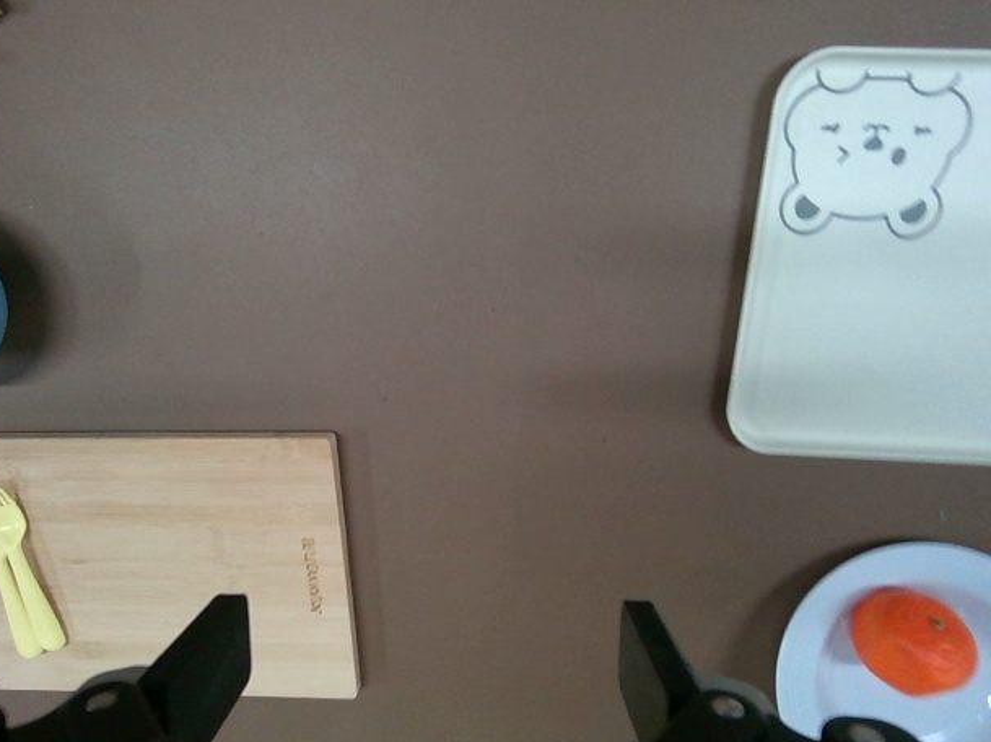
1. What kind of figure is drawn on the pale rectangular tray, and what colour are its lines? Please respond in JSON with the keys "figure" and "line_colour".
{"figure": "cartoon bear", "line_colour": "grey"}
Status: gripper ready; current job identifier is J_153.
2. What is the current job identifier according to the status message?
The current job identifier is J_153.
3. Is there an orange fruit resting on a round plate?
Yes, an orange fruit is resting on a round plate.
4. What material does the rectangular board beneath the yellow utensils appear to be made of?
The board appears to be made of wood or bamboo.
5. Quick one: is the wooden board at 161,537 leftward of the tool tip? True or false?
true
